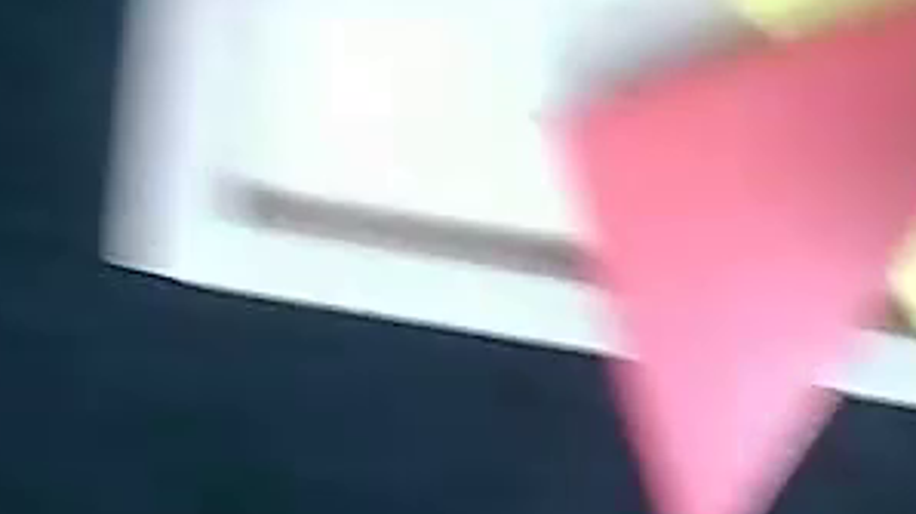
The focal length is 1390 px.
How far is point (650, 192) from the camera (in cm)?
18.5
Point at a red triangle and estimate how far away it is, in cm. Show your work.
Location: (757, 183)
Edge pixels: (634, 88), (896, 250)
Size in the image = sqrt((896 - 634)**2 + (250 - 88)**2) = 308 px
Physical size ~ 4.1 cm
Distance from the camera = focal length * physical size / size in the image = 1390 * 4.1 / 308 = 18.5 cm
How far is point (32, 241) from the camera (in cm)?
19.9
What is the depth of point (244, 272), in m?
0.192
